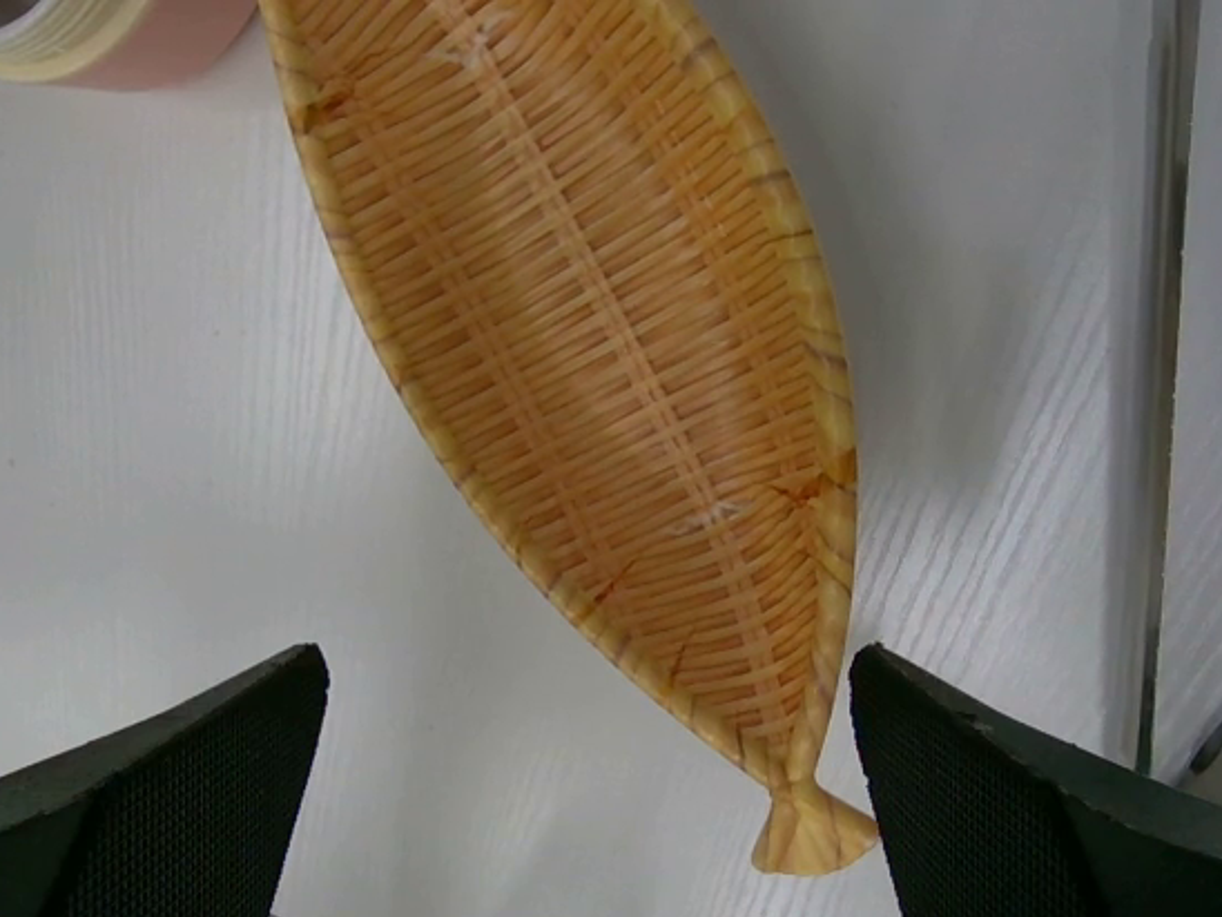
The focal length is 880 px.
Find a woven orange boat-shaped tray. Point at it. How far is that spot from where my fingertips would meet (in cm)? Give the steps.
Where the fingertips would meet: at (582, 662), depth ≈ 14.9 cm
Woven orange boat-shaped tray: at (571, 239), depth ≈ 21.9 cm
Ahead = object depth − fingertip depth = 21.9 − 14.9 = 7.0 cm
Right of the fingertips ≈ -0.4 cm
Down from the fingertips ≈ -9.6 cm
Distance = √(ahead² + right² + down²) = √(7.0² + (-0.4)² + (-9.6)²) = 11.9 cm
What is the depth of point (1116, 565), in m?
0.21
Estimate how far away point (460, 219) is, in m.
0.22
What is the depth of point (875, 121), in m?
0.20
